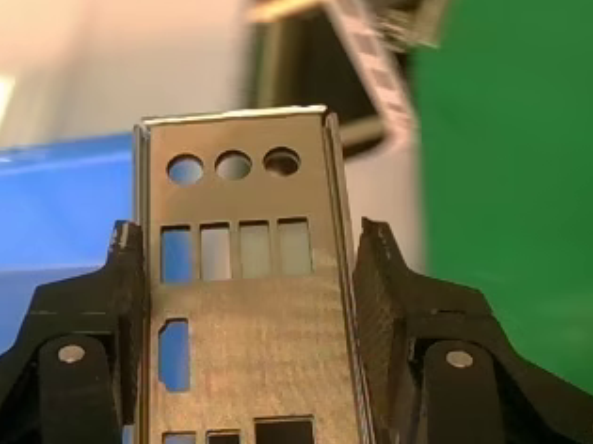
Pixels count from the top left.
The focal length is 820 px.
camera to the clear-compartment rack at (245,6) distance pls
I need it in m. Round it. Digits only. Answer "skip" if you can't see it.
skip
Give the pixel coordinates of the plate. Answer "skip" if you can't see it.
(253,405)
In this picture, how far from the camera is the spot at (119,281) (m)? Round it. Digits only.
0.14
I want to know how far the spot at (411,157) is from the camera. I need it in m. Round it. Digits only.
0.77
